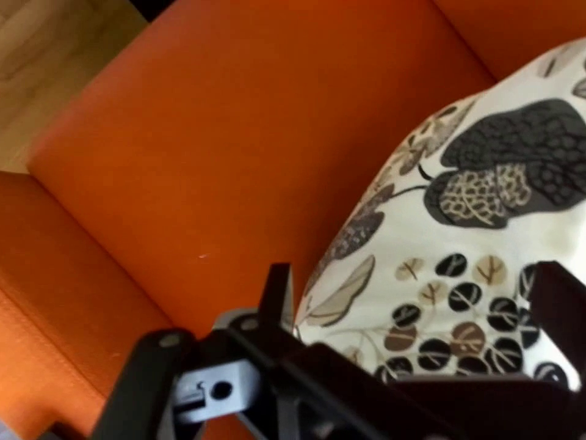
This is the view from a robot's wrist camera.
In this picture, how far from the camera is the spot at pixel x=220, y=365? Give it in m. It's about 0.112m away.
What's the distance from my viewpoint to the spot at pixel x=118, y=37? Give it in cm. 103.3cm.
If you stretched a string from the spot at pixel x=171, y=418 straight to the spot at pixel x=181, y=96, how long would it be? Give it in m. I get 0.543m.
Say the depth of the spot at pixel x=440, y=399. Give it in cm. Somewhere near 8.8cm.
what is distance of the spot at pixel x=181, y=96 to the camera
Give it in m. The camera is 0.582m from the spot at pixel x=181, y=96.
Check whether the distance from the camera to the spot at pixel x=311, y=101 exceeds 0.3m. Yes
